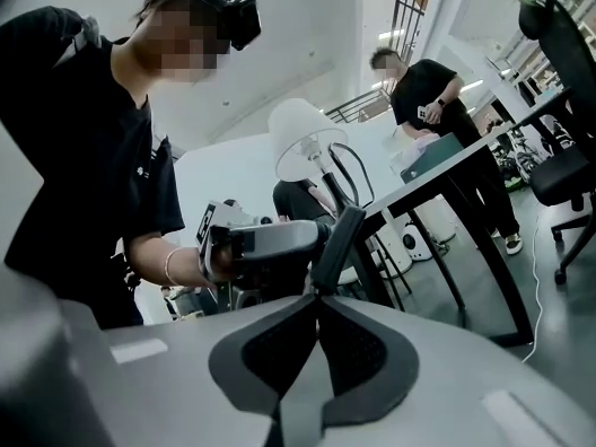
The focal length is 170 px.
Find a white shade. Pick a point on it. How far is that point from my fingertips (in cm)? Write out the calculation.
Where the fingertips would meet: at (312, 291), depth: about 10.7 cm
White shade: at (296, 124), depth: about 36.8 cm
Forward = object depth - fingertip depth = 36.8 - 10.7 = 26.1 cm
Right of the fingertips: about -5.4 cm
Down from the fingertips: about -25.3 cm
Distance = sqrt(forward^2 + right^2 + down^2) = sqrt(26.1^2 + (-5.4)^2 + (-25.3)^2) = 36.7 cm
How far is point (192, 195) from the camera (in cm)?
250.9
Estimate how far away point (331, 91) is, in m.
6.045
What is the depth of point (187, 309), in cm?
177.7
